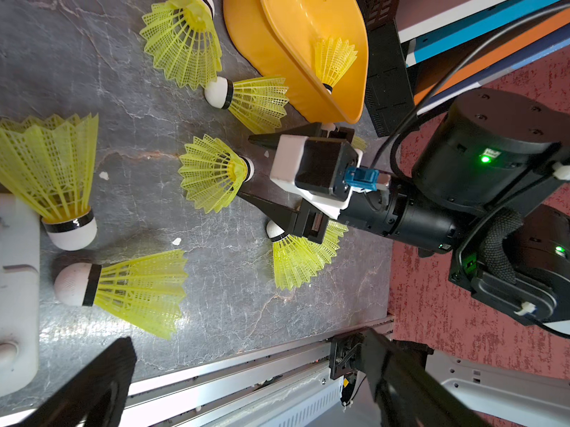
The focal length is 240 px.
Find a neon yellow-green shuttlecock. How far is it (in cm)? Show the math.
Location: (180, 34)
Edge pixels: (146, 52), (218, 37)
Size in pixels = √((218 − 146)² + (52 − 37)²) = 74 px
True size ≈ 6.1 cm
Distance from the camera = focal length × true size / size in pixels = 240 × 6.1 / 74 = 19.8 cm
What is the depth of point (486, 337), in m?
0.60
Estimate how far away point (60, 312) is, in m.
0.17
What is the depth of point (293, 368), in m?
0.37
